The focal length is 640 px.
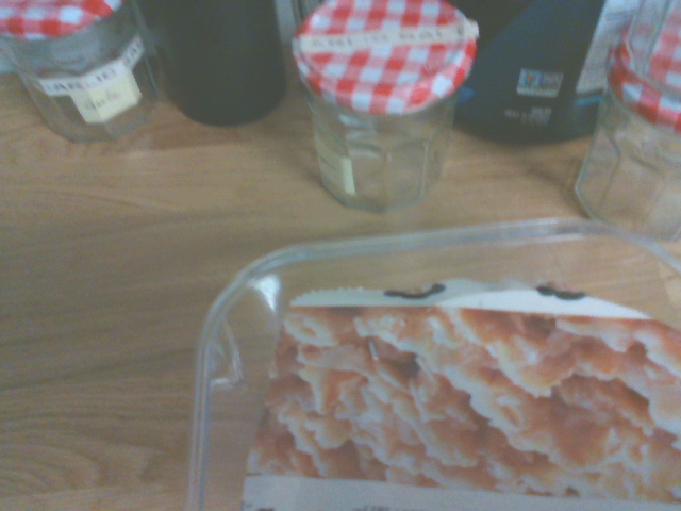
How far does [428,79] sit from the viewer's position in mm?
303

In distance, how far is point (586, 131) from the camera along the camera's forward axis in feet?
1.31
